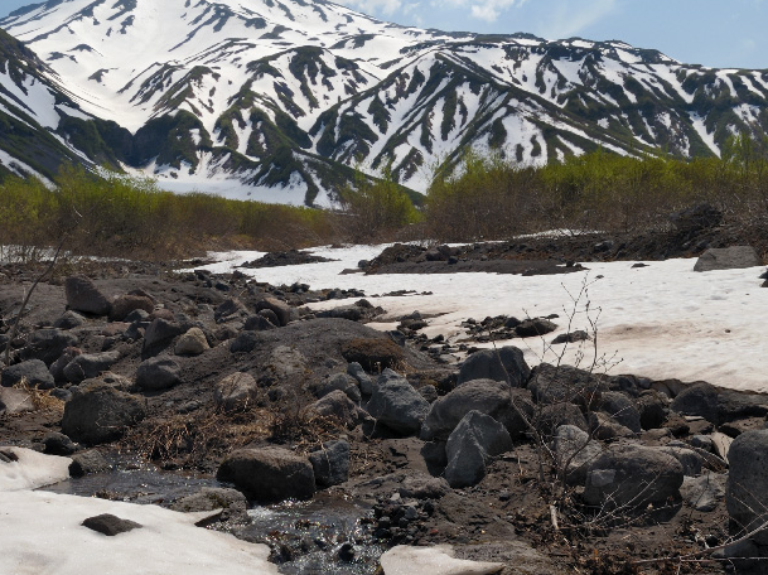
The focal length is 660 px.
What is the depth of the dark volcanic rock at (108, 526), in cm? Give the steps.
Endpoints: (81, 522), (141, 525)
Physical span ≈ 38.9 cm
Span in pixels = √((141 - 81)² + (525 - 522)²) = 60 px
Depth = focal length · physical span / span in pixels = 660 · 38.9 / 60 = 427.9 cm
